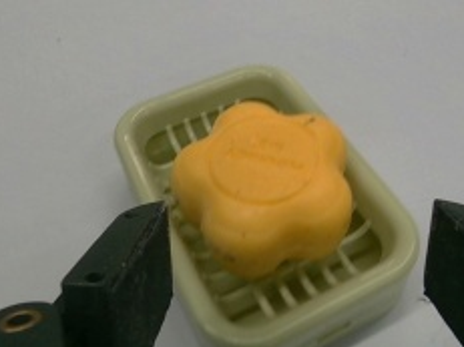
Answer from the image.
1. Down or up in the picture: which way must the pale green slatted soap dish located at [258, 343] go to end up at the yellow flower-shaped soap bar?
up
2. From what you can see, is the yellow flower-shaped soap bar too wide to fit between fingers opened to 9.3 cm?
no
